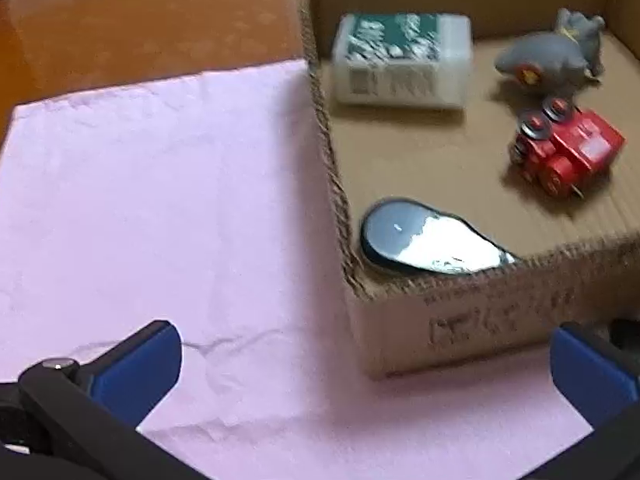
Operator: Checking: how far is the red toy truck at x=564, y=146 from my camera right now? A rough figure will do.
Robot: 29 cm
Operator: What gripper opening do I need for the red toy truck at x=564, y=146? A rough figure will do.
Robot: 5 cm
